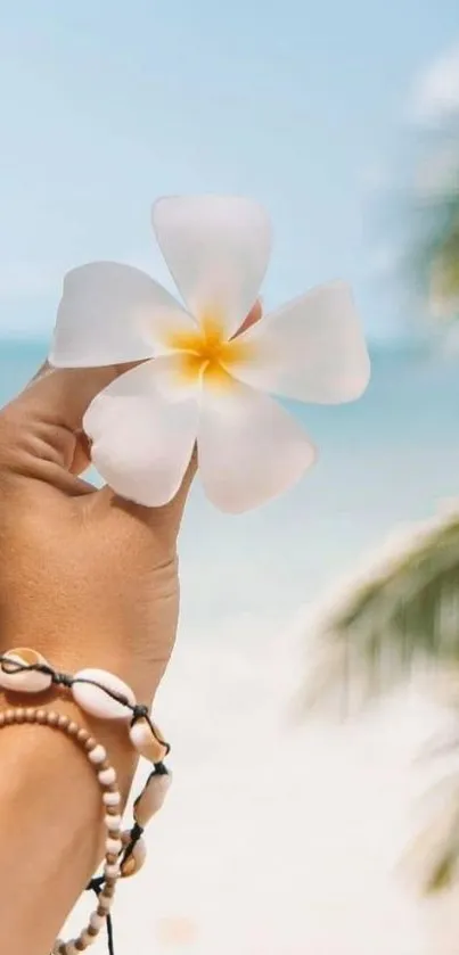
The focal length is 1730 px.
> What is the length of the white shell @ x=100, y=698 at its widest or tallest, whichever is longer? Measure in inches.
approximately 0.7 inches
> Could you tell me the width of the white plumeria flower @ x=205, y=360? Measure in inches.
approximately 3.4 inches
> I'm wondering whether the white shell @ x=100, y=698 is less wide than 1 inch.
yes
